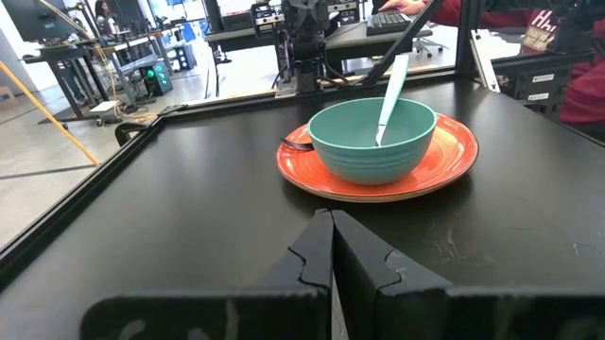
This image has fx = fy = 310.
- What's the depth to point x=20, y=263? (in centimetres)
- 35.9cm
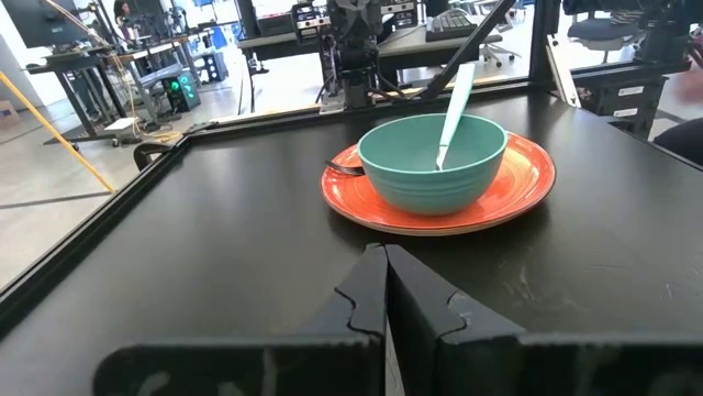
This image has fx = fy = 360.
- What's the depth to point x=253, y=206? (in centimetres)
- 47.0cm
